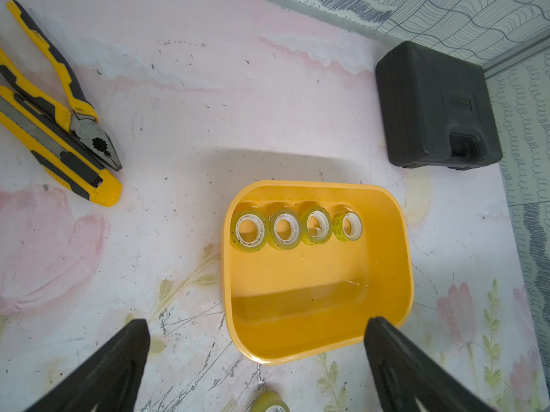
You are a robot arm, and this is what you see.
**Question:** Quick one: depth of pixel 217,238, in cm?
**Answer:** 27.2 cm.

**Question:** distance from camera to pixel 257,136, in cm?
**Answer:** 31.4 cm.

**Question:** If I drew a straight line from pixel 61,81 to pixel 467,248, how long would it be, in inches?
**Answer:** 26.6 in.

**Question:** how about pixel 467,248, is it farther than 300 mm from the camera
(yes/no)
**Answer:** Yes.

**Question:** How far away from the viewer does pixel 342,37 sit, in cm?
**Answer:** 41.6 cm.

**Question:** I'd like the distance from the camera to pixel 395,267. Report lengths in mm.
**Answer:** 329 mm.

